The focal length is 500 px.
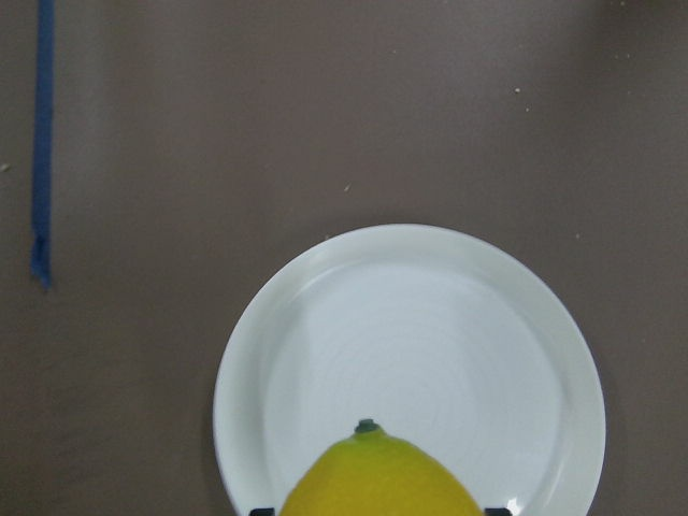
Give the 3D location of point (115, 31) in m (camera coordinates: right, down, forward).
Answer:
(-0.139, -0.139, 0.303)

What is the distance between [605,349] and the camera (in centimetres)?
27.5

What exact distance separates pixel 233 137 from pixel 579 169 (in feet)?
0.667

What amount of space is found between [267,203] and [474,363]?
0.477ft

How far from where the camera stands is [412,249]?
27.7 centimetres

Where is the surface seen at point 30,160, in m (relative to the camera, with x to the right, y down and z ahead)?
(-0.180, -0.058, 0.286)

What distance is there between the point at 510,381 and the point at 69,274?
24.7 cm

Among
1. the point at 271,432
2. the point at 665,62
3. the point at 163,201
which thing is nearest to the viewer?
the point at 271,432

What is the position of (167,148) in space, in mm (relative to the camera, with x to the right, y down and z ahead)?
(-102, -65, 289)

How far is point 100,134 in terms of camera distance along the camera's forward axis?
0.952 feet

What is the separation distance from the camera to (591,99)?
30.1 centimetres

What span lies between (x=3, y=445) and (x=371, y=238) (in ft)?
0.734

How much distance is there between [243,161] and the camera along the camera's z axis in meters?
0.289

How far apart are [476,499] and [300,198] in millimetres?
186

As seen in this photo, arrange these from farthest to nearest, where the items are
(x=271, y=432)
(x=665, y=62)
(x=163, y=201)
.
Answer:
(x=665, y=62)
(x=163, y=201)
(x=271, y=432)

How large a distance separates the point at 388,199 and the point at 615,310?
14.1cm

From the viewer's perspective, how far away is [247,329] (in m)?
0.268

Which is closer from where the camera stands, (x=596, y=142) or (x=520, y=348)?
(x=520, y=348)

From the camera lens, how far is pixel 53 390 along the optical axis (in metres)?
0.266

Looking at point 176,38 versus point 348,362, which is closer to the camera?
point 348,362

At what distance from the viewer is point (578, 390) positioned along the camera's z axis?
0.266 metres

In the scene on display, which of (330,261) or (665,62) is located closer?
(330,261)

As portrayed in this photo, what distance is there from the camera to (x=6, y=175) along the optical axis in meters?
0.283
